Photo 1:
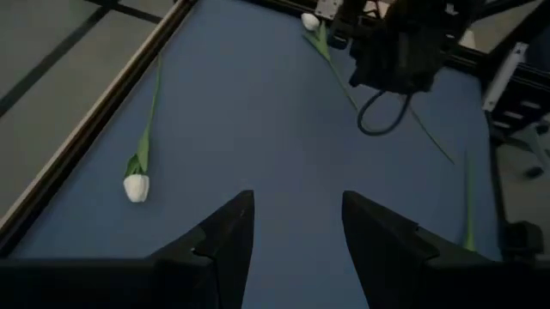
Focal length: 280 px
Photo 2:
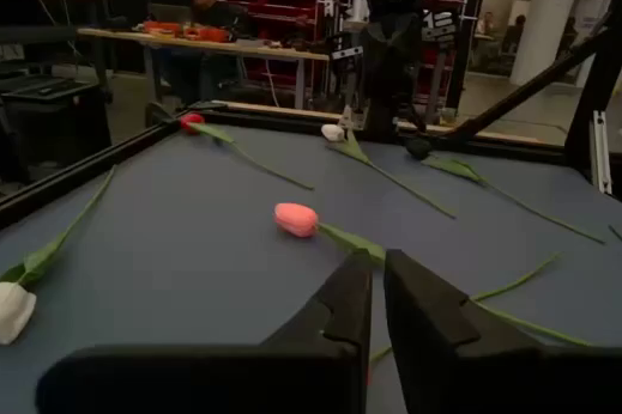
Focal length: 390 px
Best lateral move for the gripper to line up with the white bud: left.
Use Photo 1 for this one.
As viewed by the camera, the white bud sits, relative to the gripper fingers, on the left.
